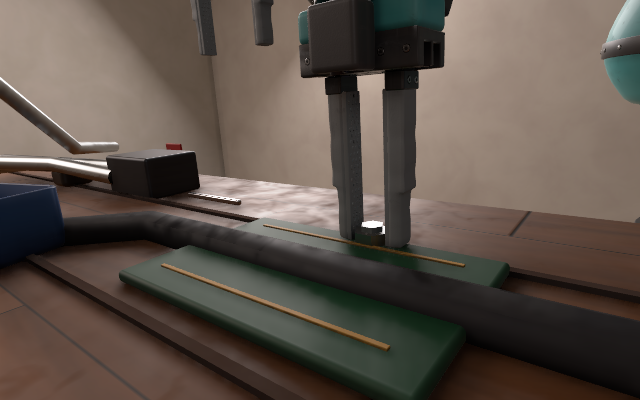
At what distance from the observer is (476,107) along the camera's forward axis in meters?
2.43

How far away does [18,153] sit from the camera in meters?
2.67

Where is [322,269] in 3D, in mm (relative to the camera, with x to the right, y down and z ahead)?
(1, 38, 213)

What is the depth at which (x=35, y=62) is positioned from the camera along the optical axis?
269.5 cm

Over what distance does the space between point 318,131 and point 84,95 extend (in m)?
1.79

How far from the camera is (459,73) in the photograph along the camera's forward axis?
8.022 feet

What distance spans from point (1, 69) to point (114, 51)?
30.41 inches

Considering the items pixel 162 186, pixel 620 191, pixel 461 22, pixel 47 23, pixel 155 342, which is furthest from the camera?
pixel 47 23

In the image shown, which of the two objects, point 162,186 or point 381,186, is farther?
point 381,186

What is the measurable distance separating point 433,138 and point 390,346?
2.63 m

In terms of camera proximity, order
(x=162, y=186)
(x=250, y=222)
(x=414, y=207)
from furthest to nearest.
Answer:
(x=162, y=186) → (x=414, y=207) → (x=250, y=222)

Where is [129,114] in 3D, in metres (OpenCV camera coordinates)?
(-1.566, -0.703, 3.238)

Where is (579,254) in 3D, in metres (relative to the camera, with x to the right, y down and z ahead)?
(0.164, 0.034, 0.249)

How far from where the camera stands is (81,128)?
296.5 cm

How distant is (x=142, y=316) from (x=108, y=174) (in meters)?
0.37

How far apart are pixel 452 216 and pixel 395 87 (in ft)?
0.51

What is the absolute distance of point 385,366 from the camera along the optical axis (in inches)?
5.69

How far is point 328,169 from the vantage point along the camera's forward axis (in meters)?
3.25

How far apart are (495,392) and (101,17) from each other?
11.932ft

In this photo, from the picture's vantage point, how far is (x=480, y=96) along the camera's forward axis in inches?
94.56

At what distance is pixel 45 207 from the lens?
0.996ft

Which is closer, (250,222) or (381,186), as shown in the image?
(250,222)
